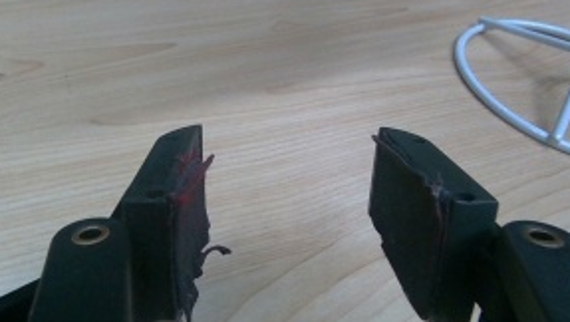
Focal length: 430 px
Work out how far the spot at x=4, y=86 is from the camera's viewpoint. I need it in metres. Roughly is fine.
0.20 m.

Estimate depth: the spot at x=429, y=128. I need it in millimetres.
234 mm.

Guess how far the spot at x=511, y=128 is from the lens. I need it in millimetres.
247 mm.

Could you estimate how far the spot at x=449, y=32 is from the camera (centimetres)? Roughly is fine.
31 cm.

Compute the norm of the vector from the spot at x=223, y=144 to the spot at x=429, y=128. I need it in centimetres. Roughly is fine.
11 cm.

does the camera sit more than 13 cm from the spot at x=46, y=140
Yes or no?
Yes.

